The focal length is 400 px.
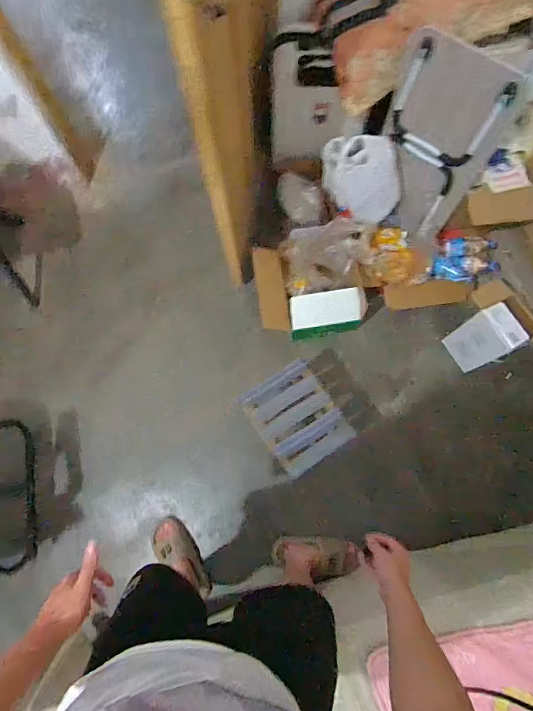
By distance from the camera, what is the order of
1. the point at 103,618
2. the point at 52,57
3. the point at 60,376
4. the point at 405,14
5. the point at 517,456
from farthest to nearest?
the point at 52,57, the point at 60,376, the point at 517,456, the point at 405,14, the point at 103,618

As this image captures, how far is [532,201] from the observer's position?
1.379m

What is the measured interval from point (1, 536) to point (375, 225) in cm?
169.7

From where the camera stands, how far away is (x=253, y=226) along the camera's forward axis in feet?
5.138

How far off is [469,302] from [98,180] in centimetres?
172.1

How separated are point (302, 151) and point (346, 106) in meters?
0.207

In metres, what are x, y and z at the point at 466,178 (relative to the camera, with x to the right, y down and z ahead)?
(0.665, -0.588, 1.342)

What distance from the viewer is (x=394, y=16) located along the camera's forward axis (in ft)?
3.747

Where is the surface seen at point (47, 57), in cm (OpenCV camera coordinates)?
(-104.5, -142.5, 192.8)

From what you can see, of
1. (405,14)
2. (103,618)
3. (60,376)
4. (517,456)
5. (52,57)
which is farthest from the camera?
(52,57)

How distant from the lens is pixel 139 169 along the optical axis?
5.777 feet

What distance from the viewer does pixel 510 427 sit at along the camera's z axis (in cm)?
144.2

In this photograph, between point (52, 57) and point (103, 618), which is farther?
point (52, 57)

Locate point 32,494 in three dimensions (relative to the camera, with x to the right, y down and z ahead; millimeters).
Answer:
(-842, 501, 1454)

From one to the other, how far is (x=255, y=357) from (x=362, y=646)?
990mm

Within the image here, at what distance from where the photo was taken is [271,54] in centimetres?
127.9

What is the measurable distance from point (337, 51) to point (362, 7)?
121 millimetres

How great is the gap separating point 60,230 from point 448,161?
1.530 meters

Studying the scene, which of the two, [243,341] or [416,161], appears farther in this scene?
[243,341]

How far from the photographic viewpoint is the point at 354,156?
132.7 cm

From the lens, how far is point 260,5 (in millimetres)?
1188

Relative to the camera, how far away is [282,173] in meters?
1.493

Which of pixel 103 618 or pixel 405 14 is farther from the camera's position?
pixel 405 14
